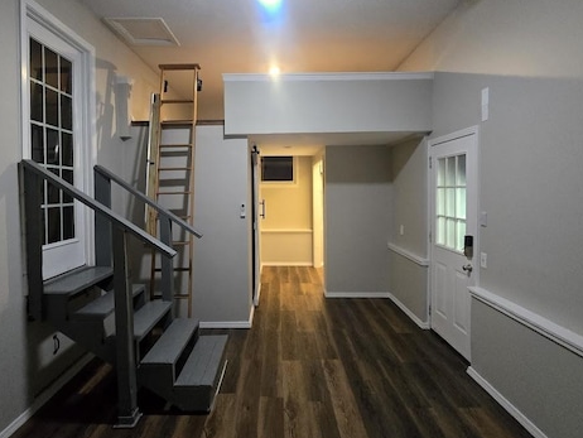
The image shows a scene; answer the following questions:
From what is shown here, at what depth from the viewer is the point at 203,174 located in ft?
11.6

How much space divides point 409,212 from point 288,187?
293cm

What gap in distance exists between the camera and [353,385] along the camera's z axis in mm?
2667

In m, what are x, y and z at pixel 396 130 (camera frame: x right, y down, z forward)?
(1.09, -0.94, 3.53)

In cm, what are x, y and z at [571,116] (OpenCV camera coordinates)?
(147, -55, 183)

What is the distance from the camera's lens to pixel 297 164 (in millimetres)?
6575

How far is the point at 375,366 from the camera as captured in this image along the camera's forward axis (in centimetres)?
295

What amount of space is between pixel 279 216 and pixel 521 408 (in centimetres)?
487

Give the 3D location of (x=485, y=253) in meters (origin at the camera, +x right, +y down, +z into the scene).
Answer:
(1.45, 0.24, 2.65)

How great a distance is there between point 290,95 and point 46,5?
83.5 inches

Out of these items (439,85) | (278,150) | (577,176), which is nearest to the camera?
(577,176)

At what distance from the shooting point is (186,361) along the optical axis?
262 cm

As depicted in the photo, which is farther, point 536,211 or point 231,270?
point 231,270

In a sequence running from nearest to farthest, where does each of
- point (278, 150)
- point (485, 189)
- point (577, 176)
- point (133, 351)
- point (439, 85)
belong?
point (577, 176)
point (133, 351)
point (485, 189)
point (439, 85)
point (278, 150)

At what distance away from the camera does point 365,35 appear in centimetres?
342

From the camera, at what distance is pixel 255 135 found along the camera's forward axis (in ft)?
11.6

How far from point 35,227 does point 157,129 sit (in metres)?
1.67

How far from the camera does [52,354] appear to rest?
7.85 feet

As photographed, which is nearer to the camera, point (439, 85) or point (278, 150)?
point (439, 85)

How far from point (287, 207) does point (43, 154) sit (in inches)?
181

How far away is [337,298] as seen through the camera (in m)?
4.77

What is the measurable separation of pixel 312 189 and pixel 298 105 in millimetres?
3225

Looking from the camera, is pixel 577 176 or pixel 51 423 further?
pixel 51 423
